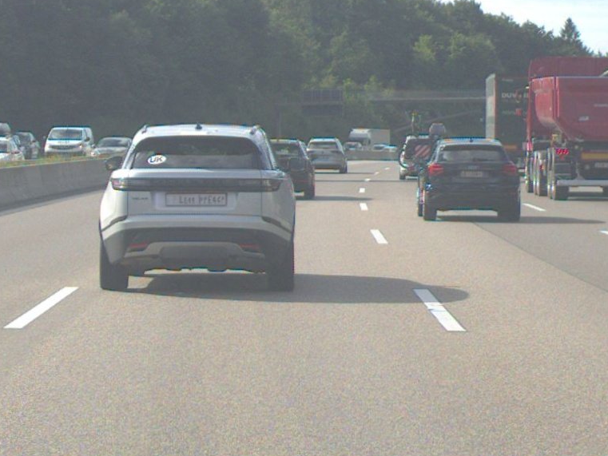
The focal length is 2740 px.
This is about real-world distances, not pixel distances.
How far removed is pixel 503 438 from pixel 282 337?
22.8ft

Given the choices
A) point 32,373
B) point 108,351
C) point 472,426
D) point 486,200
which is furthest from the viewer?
point 486,200

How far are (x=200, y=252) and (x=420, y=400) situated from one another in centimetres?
899

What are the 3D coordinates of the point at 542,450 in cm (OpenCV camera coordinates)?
(117, 108, 1346)

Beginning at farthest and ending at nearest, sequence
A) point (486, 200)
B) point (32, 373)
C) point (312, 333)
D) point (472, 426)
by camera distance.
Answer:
point (486, 200) → point (312, 333) → point (32, 373) → point (472, 426)

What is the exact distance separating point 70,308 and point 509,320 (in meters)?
3.97

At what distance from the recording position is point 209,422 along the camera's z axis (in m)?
14.8

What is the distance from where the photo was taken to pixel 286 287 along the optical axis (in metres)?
27.5

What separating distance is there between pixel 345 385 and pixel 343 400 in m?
0.99

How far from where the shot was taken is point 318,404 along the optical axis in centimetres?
1568

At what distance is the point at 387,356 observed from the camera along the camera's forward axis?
19206 millimetres

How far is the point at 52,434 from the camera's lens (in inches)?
554

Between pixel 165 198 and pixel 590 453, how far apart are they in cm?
1175

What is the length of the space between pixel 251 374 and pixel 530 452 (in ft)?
14.6

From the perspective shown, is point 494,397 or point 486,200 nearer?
point 494,397

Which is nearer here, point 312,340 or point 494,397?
point 494,397

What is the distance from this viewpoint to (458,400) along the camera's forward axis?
1599 centimetres

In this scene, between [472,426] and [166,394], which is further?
[166,394]

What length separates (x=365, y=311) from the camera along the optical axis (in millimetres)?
24146

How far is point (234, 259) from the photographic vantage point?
24.8m

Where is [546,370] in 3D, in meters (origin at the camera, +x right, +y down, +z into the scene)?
(1.59, 0.93, 17.95)

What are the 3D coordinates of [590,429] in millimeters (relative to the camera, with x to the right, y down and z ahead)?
(1501, 1049, 14429)

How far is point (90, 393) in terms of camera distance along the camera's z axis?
16.3 meters
